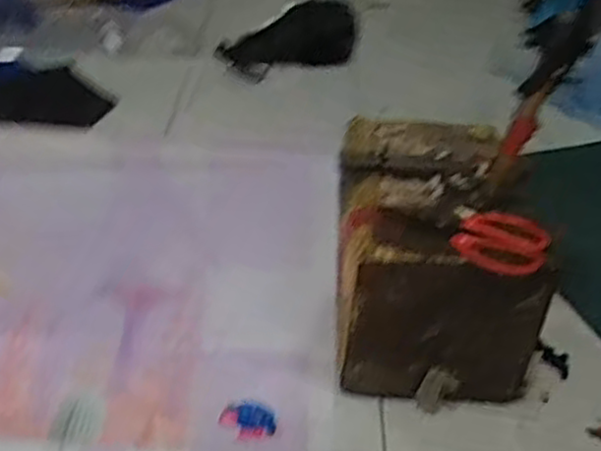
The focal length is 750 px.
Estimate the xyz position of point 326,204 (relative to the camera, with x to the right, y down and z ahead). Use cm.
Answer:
(3.6, -3.0, 107.5)

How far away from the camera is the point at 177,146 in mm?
1091

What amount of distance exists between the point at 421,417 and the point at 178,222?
1.401 ft

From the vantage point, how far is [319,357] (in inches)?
39.96

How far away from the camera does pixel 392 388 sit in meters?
1.017

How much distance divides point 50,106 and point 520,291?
1366 mm

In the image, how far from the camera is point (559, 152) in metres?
1.654

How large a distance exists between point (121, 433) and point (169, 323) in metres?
0.155

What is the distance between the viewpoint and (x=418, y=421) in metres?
0.995

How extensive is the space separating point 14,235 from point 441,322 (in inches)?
23.48

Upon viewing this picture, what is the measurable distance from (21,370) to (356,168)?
529 millimetres

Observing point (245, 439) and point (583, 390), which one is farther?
point (583, 390)

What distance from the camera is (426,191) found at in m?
1.036

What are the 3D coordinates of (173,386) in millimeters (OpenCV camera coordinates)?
(-164, 208, 965)

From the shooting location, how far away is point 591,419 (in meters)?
1.021

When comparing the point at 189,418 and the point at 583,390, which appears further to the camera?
the point at 583,390

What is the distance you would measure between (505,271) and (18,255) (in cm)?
66.1

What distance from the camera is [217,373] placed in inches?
38.91

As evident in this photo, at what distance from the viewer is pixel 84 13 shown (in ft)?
8.204

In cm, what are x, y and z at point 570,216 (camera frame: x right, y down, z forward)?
(50.3, -1.7, 143.2)

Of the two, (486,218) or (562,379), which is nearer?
(486,218)
